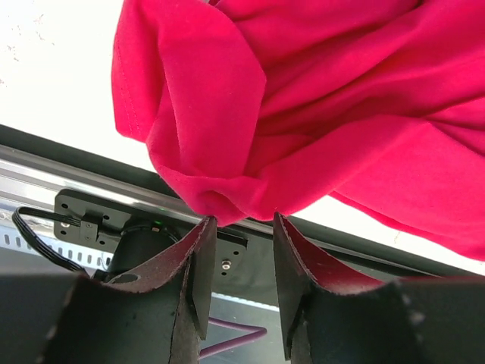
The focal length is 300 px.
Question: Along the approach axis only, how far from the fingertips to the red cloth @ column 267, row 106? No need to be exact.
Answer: 10 centimeters.

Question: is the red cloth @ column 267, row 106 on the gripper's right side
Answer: Yes.

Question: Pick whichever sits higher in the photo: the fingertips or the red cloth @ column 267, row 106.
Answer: The red cloth @ column 267, row 106.

